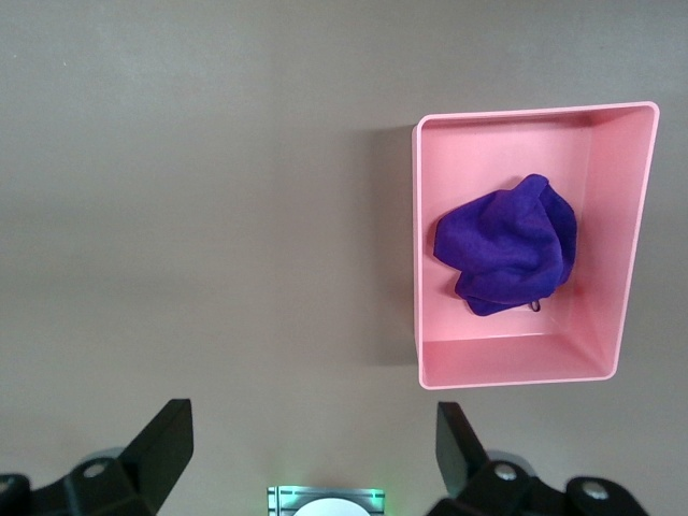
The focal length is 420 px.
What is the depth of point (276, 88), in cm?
49.4
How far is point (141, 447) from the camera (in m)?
0.12
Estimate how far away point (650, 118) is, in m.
0.41
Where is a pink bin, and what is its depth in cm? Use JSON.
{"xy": [516, 366], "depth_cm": 53.5}
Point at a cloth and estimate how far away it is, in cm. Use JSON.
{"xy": [505, 244], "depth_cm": 51.1}
